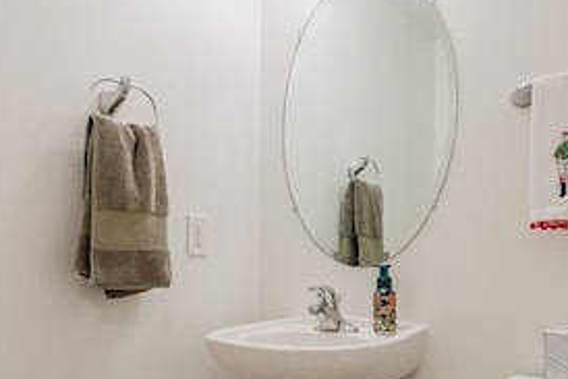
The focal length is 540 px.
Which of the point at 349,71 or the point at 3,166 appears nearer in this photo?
the point at 3,166

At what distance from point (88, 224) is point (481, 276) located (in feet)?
3.20

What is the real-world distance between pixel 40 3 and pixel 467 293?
1.24m

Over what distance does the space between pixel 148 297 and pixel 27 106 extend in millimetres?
549

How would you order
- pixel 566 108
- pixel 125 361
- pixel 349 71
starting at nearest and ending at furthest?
1. pixel 566 108
2. pixel 125 361
3. pixel 349 71

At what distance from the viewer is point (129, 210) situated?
1326 millimetres

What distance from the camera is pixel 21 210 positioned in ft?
4.19

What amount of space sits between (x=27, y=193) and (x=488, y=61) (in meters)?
1.16

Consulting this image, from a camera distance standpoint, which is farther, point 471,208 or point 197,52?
point 197,52

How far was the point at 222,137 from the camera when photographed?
5.79 ft

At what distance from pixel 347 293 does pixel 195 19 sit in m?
0.93

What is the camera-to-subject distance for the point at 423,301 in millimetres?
1433

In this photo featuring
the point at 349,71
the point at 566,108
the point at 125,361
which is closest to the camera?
the point at 566,108

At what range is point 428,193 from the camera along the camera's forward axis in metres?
1.46

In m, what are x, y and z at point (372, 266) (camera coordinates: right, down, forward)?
(0.26, 0.23, 1.55)

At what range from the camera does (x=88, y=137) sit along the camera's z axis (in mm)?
1399

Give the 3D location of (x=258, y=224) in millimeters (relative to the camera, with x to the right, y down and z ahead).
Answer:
(-79, 130, 1852)

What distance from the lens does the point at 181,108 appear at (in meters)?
1.65

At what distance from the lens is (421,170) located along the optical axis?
4.89 feet

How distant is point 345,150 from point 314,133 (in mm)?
140

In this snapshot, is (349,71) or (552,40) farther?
(349,71)

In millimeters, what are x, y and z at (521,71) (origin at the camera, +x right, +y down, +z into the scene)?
(599, -288, 1360)

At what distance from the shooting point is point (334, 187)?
1.68m
